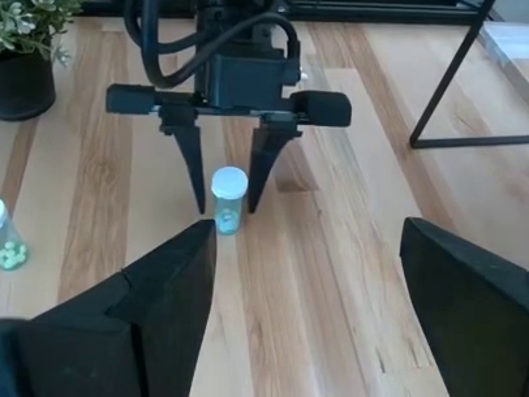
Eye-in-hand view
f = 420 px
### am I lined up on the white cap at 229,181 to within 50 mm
No

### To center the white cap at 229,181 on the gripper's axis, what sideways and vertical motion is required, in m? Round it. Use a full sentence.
In the end effector's frame, pointing the fingers straight at the white cap at 229,181 calls for a shift of 0.04 m to the left and 0.06 m down.

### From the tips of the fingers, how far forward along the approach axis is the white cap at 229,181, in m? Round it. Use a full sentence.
The fingertips would come level with the white cap at 229,181 after a forward move of 0.19 m.

